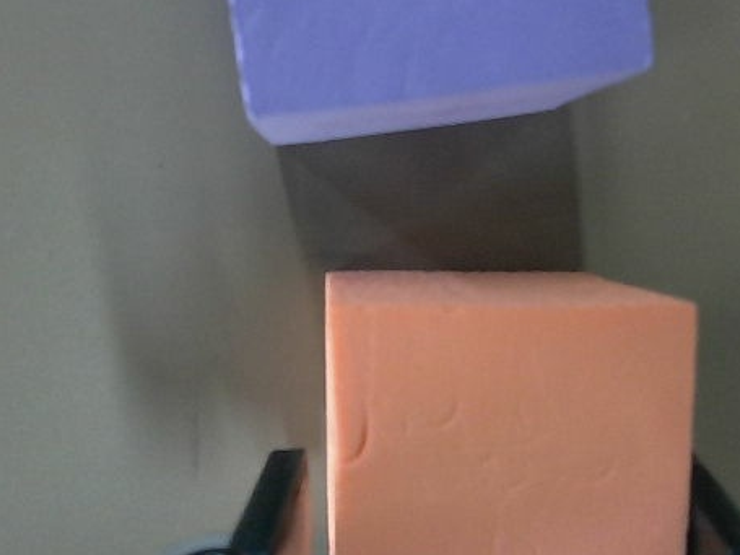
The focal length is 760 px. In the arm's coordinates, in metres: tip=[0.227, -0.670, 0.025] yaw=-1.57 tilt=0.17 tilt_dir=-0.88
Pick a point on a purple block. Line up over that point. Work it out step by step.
Purple block: pixel (430, 12)
Where the gripper would land: (481, 479)
Gap right in the picture ≈ -0.015 m
Gap up in the picture ≈ 0.084 m
Picture right, in the arm's axes = (cos(yaw), sin(yaw)) = (cos(-1.57), sin(-1.57)) = (0.001, -1.000)
Picture up, in the arm's axes = (-sin(yaw), cos(yaw)) = (1.000, 0.001)
Move = gap right × picture right + gap up × picture up = -0.015 × (0.001, -1.000) + 0.084 × (1.000, 0.001) = (0.084, 0.015) m
Goal = tip + move = (0.227, -0.670) + (0.084, 0.015) = (0.311, -0.655) m
Length of the move = √(0.084² + 0.015²) = 0.085 m
Lined up before moving (within 0.02 m)? 0.085 ≥ 0.02, so no
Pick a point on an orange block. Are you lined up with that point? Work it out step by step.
Orange block: pixel (513, 479)
Where the gripper would land: (481, 479)
Gap right in the picture ≈ -0.002 m
Gap up in the picture ≈ 0.013 m
Picture right, in the arm's axes = (cos(yaw), sin(yaw)) = (cos(-1.57), sin(-1.57)) = (0.001, -1.000)
Picture up, in the arm's axes = (-sin(yaw), cos(yaw)) = (1.000, 0.001)
Move = gap right × picture right + gap up × picture up = -0.002 × (0.001, -1.000) + 0.013 × (1.000, 0.001) = (0.013, 0.002) m
Goal = tip + move = (0.227, -0.670) + (0.013, 0.002) = (0.240, -0.668) m
Length of the move = √(0.013² + 0.002²) = 0.013 m
Lined up (within 0.02 m)? 0.013 < 0.02, so yes
